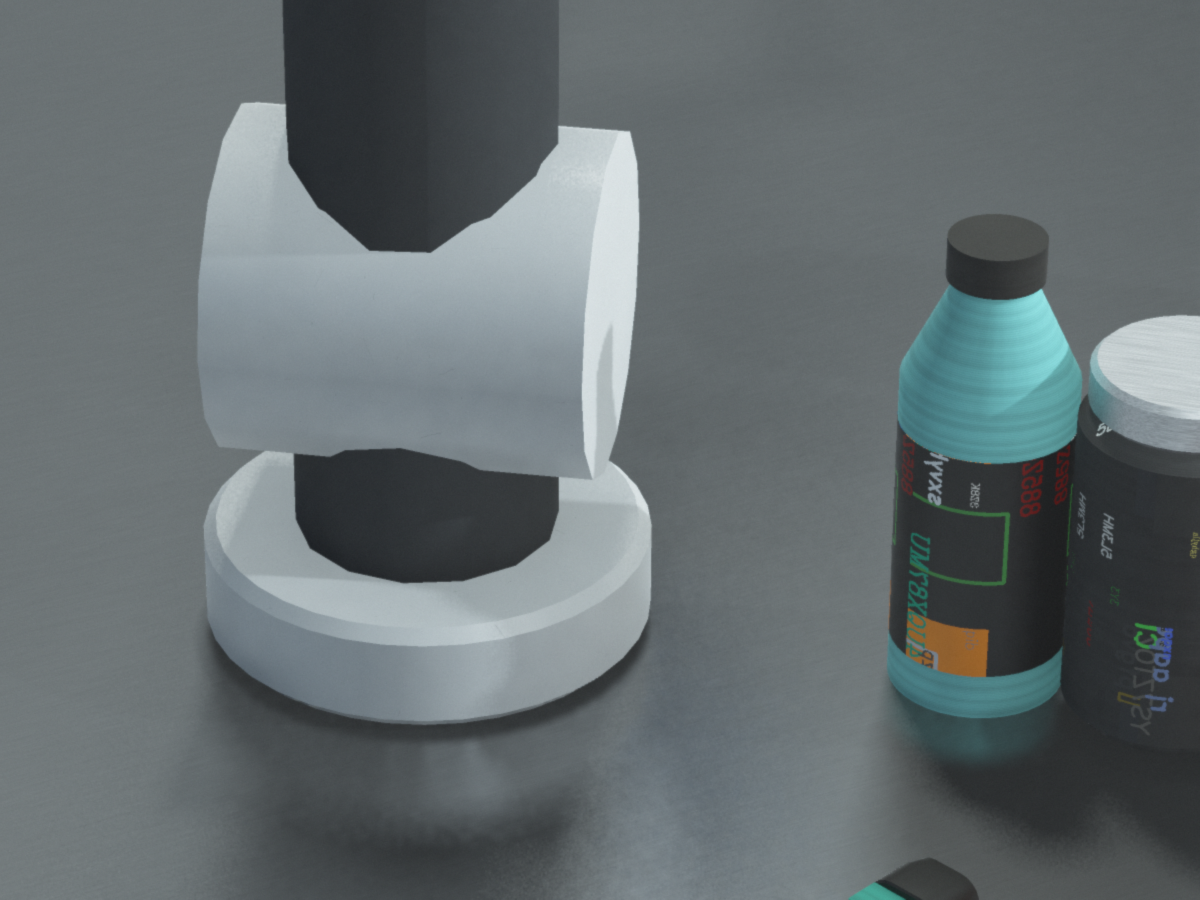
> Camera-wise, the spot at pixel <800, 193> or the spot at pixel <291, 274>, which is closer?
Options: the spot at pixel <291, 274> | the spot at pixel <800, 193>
the spot at pixel <291, 274>
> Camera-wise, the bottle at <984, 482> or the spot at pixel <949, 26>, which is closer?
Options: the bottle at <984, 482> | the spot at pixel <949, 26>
the bottle at <984, 482>
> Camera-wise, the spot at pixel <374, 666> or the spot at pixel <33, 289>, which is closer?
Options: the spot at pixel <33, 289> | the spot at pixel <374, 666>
the spot at pixel <374, 666>
